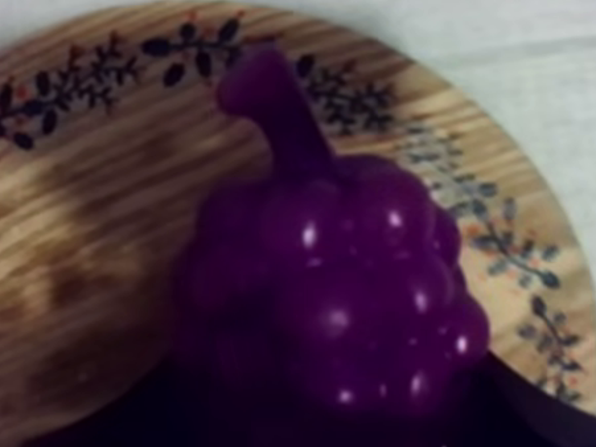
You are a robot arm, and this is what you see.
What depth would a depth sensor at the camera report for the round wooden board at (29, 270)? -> 15.4 centimeters
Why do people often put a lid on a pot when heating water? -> A lid keeps heat in, so the water boils sooner.
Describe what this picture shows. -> A shiny purple toy bunch of grapes is seen over a round wood-patterned board decorated with dark leafy sprigs and small orange-red dots, with a pale surface behind it and dark shapes along the bottom edge.
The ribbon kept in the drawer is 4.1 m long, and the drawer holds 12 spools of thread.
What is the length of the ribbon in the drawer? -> The ribbon is 4.1 m long.
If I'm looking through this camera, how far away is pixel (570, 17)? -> 17.3 centimeters
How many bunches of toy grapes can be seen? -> There is one bunch of toy grapes.
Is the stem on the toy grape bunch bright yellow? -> No, the stem is purple like the rest of the toy grapes.
